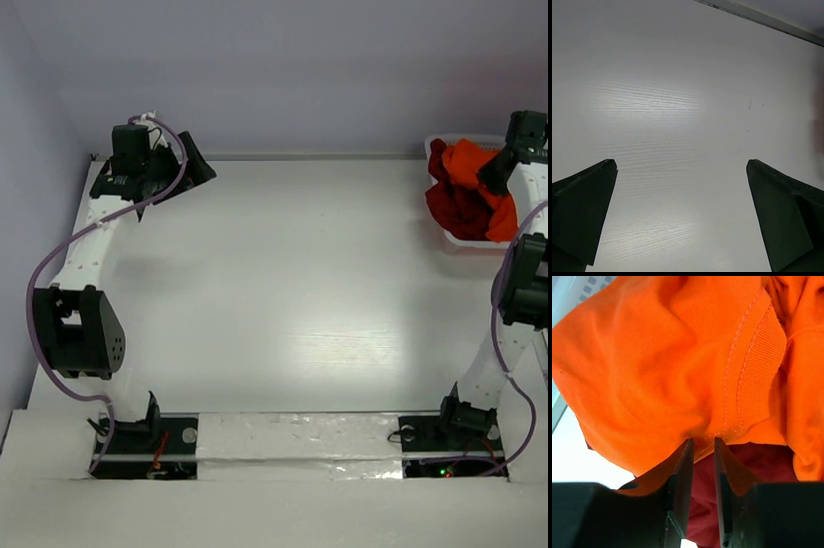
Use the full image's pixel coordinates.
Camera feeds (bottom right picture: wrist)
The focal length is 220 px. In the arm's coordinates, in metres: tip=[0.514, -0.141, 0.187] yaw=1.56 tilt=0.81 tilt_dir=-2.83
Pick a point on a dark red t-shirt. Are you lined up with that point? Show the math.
Dark red t-shirt: at (756, 463)
Going straight down, the gripper lands at: (704, 442)
Error right in the image ≈ 0.029 m
Error up in the image ≈ -0.026 m
Image right, in the arm's axes = (cos(yaw), sin(yaw)) = (cos(1.56), sin(1.56)) = (0.011, 1.000)
Image up, in the arm's axes = (-sin(yaw), cos(yaw)) = (-1.000, 0.011)
Move = error right × image right + error up × image up = 0.029 × (0.011, 1.000) + (-0.026) × (-1.000, 0.011) = (0.026, 0.029) m
New position = tip + move = (0.514, -0.141) + (0.026, 0.029) = (0.540, -0.112) m
Length of the move = √(0.026² + 0.029²) = 0.039 m
Lined up (within 0.02 m)? 0.039 ≥ 0.02, so no
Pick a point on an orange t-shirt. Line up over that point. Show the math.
Orange t-shirt: at (671, 361)
Going straight down, the gripper lands at: (704, 442)
Error right in the image ≈ -0.013 m
Error up in the image ≈ 0.052 m
Image right, in the arm's axes = (cos(yaw), sin(yaw)) = (cos(1.56), sin(1.56)) = (0.011, 1.000)
Image up, in the arm's axes = (-sin(yaw), cos(yaw)) = (-1.000, 0.011)
Move = error right × image right + error up × image up = -0.013 × (0.011, 1.000) + 0.052 × (-1.000, 0.011) = (-0.052, -0.012) m
New position = tip + move = (0.514, -0.141) + (-0.052, -0.012) = (0.462, -0.153) m
Length of the move = √((-0.052)² + (-0.012)²) = 0.053 m
Lined up before the move (within 0.02 m)? 0.053 ≥ 0.02, so no
